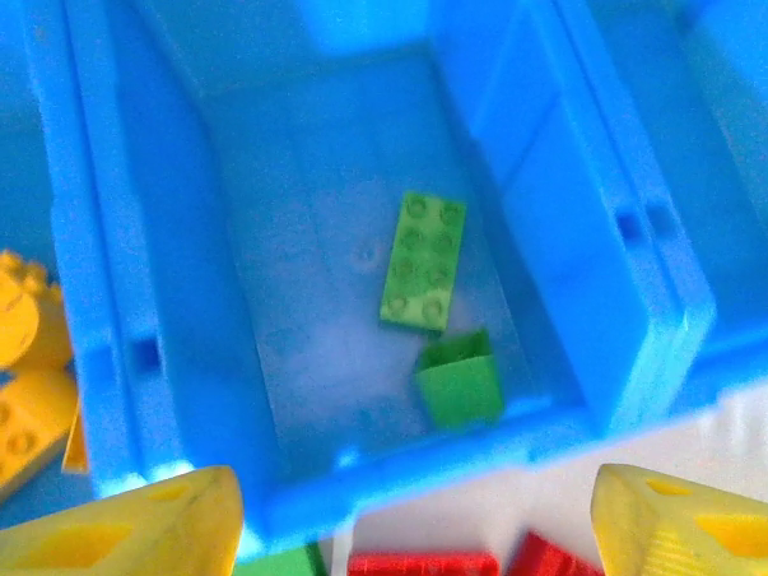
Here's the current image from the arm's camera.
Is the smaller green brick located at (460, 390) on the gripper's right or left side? Right.
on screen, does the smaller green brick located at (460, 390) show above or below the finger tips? Above.
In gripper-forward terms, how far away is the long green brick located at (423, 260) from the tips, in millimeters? 152mm.
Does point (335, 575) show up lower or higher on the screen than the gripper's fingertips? Lower.
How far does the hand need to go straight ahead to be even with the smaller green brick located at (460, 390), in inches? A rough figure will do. 4in.
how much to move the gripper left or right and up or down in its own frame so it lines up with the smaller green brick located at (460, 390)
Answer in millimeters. 20mm right and 52mm down.
